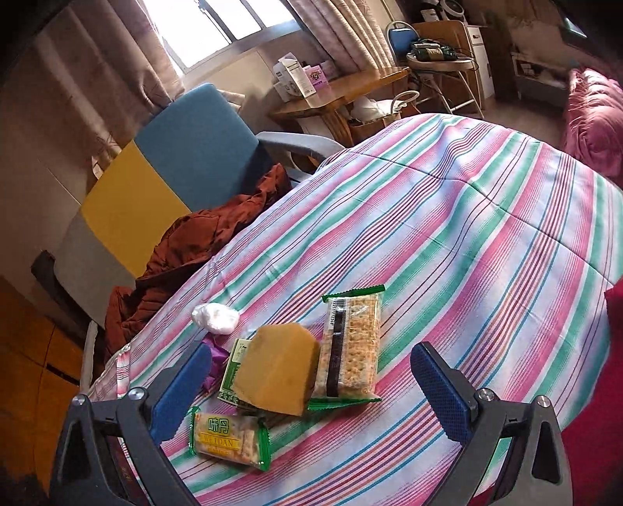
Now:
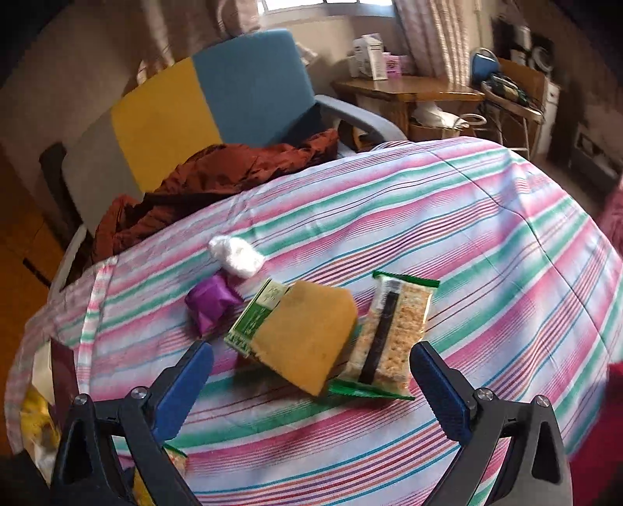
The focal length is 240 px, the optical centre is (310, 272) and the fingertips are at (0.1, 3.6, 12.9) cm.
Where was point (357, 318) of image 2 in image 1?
[318, 342]
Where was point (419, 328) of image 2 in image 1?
[370, 336]
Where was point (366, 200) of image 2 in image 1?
[311, 229]
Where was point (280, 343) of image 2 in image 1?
[254, 383]
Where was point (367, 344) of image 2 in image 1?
[326, 363]
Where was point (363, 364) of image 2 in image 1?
[326, 381]
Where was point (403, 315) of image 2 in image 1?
[353, 328]
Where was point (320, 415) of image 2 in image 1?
[309, 431]
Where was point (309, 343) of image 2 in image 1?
[276, 377]
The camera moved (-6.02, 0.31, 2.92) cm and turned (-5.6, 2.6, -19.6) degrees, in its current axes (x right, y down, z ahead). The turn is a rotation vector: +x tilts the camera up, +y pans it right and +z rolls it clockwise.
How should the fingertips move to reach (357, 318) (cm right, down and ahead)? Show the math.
In image 1: (318, 342)
Lens distortion: small
Without the rotation = (318, 342) rotated by (5.6, -2.6, 19.6) degrees = (288, 315)
Parallax in x = 288 - 357 = -69 px
Pixels from centre = 288 - 310 = -22 px
Depth = (focal length × move right - pixels from centre × move ahead) / parallax = (240 × (-6.02) - (-22) × 2.92) / (-69) = (-1444.8 - (-64.24)) / (-69) = -1380.56 / (-69) = 20.0 cm
Right of the camera = (x - centre x) × depth / focal length = (357 - 310) × 20.0 / 240 = 3.9 cm
Down from the camera = (y - centre y) × depth / focal length = (318 - 272) × 20.0 / 240 = 3.8 cm
From the fingertips = (right, down, depth) - fingertips = (3.9, 3.8, 20.0) - (0.1, 3.6, 12.9) = (3.8, 0.2, 7.1) cm
Is that point where the fingertips would close? no
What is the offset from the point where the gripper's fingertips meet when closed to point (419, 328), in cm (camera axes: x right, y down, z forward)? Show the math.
In image 1: (370, 336)
Lens distortion: too large to triangulate
Depth by eye ≈ 16.8 cm
Right of the camera ≈ 8.5 cm
Down from the camera ≈ 4.3 cm
From the fingertips = (right, down, depth) - fingertips = (8.5, 4.3, 16.8) - (0.1, 3.6, 12.9) = (8.4, 0.7, 3.9) cm
Is that point where the fingertips would close? no
